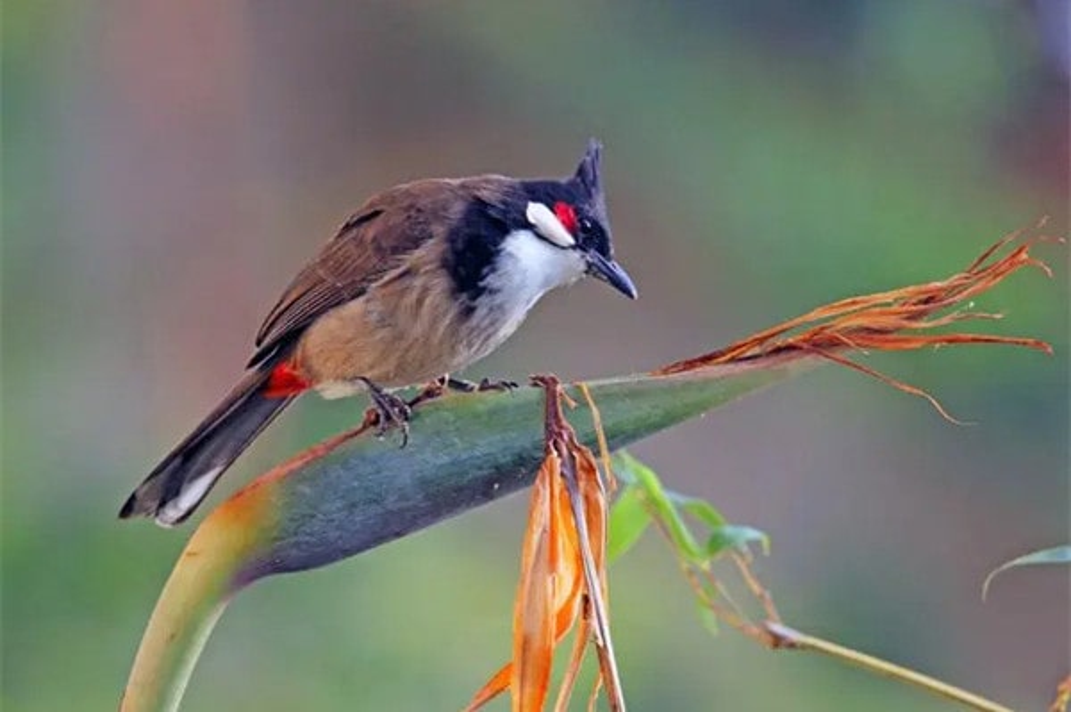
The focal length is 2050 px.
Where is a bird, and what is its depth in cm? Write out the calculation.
Position in the image: (398, 307)
Edge pixels: (120, 511), (598, 179)
Size in pixels = √((598 - 120)² + (511 - 179)²) = 582 px
Physical size ≈ 18.2 cm
Depth = focal length × physical size / size in pixels = 2050 × 18.2 / 582 = 64.1 cm
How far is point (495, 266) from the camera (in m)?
0.64
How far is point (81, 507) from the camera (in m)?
0.86
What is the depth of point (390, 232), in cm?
65.2
